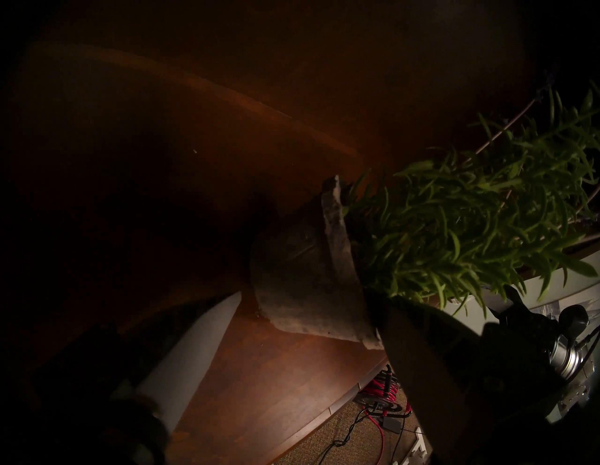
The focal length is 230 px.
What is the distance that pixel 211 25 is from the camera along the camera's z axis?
139mm

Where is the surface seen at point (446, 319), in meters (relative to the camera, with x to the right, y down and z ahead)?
(0.053, 0.031, 0.077)

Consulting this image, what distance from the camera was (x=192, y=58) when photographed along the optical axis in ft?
0.52

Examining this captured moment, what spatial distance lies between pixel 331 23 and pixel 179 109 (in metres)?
0.14

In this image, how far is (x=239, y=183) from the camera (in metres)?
0.17

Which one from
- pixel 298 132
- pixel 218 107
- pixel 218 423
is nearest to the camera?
pixel 218 423

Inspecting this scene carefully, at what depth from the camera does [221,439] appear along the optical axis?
0.335 feet

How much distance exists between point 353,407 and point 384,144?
1.40 metres

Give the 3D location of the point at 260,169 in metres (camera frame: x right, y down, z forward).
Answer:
(-0.034, -0.055, 0.194)

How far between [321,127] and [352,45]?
11.0cm

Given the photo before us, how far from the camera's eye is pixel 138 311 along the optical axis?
10.0cm

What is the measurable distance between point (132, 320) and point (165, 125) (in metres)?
0.12

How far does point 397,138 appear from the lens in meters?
0.36

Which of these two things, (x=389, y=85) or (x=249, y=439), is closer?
(x=249, y=439)

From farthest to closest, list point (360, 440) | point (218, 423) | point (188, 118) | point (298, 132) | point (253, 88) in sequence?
1. point (360, 440)
2. point (298, 132)
3. point (253, 88)
4. point (188, 118)
5. point (218, 423)

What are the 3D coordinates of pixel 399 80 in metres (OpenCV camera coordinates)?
(0.115, -0.175, 0.237)

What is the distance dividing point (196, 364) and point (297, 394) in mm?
90

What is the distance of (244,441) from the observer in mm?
110

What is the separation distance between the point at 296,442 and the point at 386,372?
1.17 meters

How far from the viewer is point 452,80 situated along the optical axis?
0.813ft

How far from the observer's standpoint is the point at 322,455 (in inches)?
36.41

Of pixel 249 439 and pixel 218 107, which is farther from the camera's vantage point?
pixel 218 107
